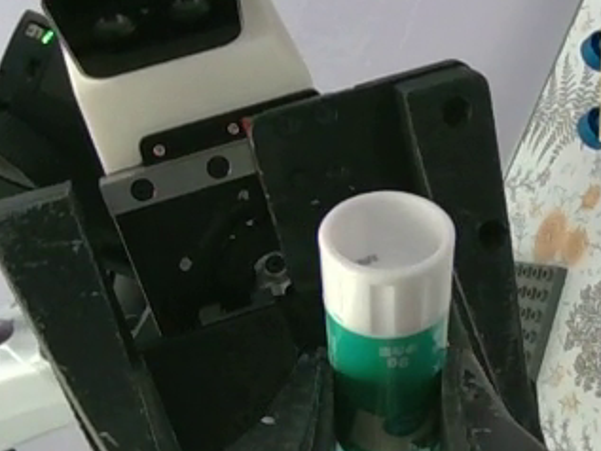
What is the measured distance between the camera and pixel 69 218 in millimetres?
197

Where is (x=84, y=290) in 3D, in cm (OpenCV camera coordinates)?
(-4.9, 1.5, 19.6)

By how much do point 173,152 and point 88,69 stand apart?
3.1 centimetres

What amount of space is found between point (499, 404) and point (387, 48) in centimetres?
70.2

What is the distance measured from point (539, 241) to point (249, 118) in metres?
0.471

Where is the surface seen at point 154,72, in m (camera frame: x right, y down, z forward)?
(-0.035, -0.038, 0.211)

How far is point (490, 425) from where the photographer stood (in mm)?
101

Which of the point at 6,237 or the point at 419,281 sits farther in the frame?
the point at 6,237

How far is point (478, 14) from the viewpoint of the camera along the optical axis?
30.76 inches

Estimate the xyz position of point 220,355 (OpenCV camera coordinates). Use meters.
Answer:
(-0.021, 0.035, 0.221)

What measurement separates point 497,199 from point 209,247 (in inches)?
3.06

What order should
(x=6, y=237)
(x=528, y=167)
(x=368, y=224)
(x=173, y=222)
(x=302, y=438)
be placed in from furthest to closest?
(x=528, y=167) → (x=173, y=222) → (x=6, y=237) → (x=368, y=224) → (x=302, y=438)

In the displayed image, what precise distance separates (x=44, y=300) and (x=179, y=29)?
71 millimetres

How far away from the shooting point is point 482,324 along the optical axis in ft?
0.632

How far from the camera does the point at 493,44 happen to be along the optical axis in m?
0.792

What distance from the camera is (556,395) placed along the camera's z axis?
55.4 centimetres

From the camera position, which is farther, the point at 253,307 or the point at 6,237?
the point at 253,307

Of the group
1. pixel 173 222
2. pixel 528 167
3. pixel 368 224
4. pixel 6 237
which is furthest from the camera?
pixel 528 167

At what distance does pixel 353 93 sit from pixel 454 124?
0.086ft

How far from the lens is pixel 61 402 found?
377 millimetres

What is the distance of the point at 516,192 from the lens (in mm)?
707

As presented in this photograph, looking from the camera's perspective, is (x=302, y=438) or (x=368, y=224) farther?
(x=368, y=224)

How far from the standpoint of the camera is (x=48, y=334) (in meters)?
0.195
